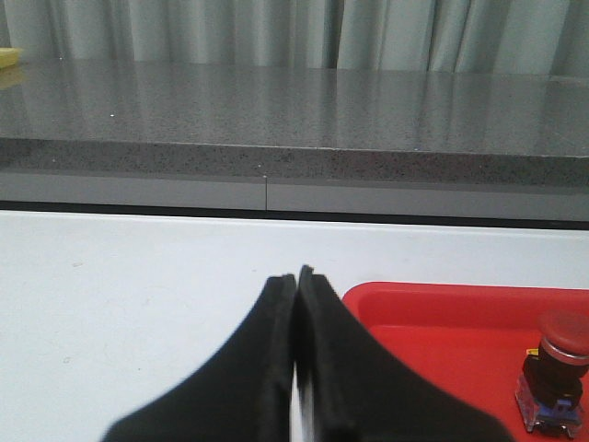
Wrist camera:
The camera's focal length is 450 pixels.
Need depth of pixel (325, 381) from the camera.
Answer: 71 millimeters.
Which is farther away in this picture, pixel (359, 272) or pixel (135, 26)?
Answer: Pixel (135, 26).
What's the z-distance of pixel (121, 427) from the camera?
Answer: 58 millimeters.
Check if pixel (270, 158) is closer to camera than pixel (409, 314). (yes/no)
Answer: No.
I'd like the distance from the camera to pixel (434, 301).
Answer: 385 millimeters.
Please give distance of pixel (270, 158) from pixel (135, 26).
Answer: 748 millimeters.
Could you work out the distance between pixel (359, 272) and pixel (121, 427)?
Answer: 421 millimeters.
